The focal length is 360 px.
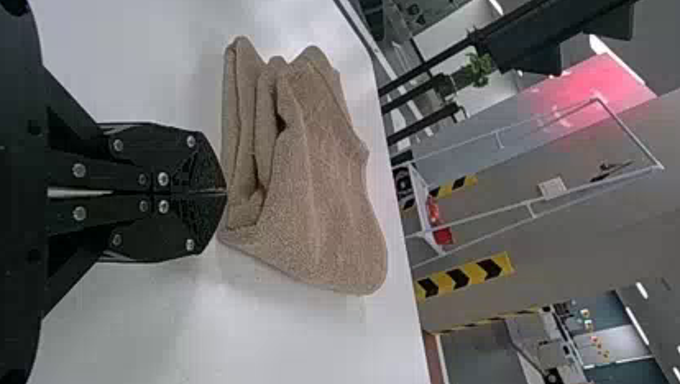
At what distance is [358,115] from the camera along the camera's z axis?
1.995 ft

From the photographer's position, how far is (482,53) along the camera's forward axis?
6.538ft

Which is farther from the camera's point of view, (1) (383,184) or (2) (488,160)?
(2) (488,160)

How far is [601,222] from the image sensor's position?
177.8cm

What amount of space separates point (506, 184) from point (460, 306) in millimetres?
850

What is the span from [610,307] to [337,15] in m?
12.679

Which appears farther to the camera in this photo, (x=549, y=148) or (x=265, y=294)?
(x=549, y=148)

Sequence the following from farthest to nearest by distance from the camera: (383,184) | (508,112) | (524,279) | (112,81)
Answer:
(508,112) → (524,279) → (383,184) → (112,81)

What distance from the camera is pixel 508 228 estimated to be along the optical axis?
6.379ft

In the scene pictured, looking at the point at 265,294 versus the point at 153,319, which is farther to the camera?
the point at 265,294

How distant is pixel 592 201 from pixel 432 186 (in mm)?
962

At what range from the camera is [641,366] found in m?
10.207

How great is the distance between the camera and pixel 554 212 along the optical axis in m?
1.950

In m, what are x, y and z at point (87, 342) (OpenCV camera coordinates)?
(-0.115, 0.069, 0.163)

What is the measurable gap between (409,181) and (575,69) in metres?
1.351

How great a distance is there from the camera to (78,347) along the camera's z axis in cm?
16.0

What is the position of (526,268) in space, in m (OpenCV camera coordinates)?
(1.049, 0.431, 1.982)

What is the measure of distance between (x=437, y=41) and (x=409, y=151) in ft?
27.857

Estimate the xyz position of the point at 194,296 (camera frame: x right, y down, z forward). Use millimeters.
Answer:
(-88, 63, 216)

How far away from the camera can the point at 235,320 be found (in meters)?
0.232

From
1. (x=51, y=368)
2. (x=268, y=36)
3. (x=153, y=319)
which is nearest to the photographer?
(x=51, y=368)

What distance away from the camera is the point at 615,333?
999.7cm

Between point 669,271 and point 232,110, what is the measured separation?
279.5 centimetres
